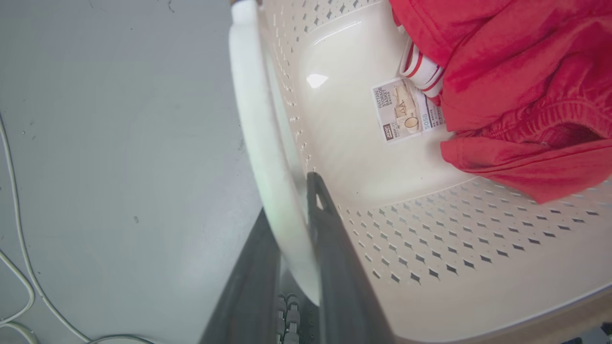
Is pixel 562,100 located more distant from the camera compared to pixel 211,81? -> No
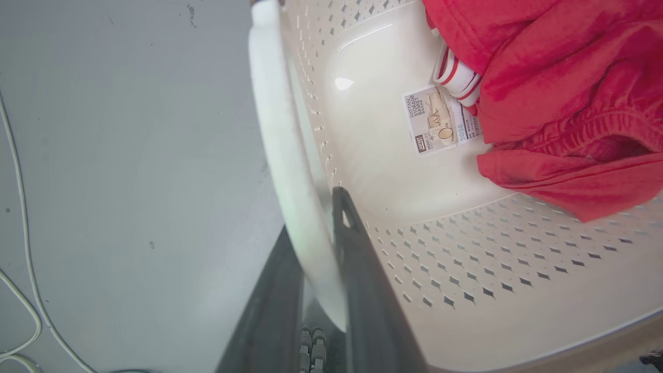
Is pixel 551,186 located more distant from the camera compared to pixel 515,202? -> No
